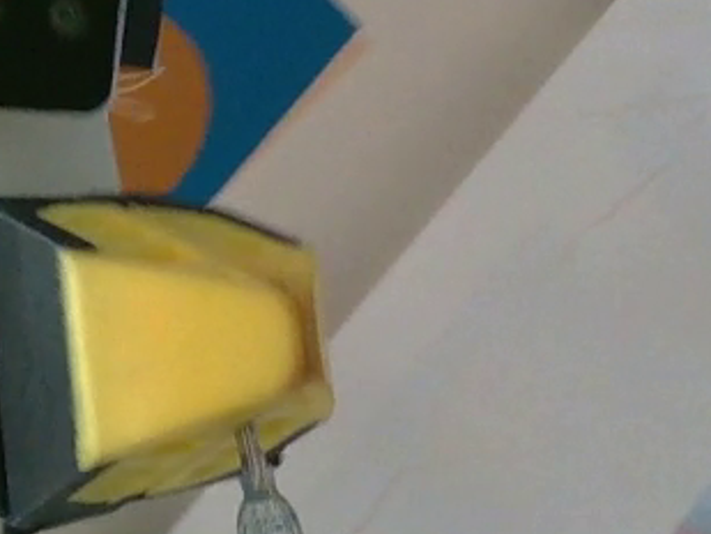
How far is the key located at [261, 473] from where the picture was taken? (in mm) 150
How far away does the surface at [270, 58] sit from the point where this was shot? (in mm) 743
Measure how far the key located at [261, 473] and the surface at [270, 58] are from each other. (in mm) 629
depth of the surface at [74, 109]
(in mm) 199
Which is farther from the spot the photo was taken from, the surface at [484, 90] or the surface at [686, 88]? surface at [484, 90]
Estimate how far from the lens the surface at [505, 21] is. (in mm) 813
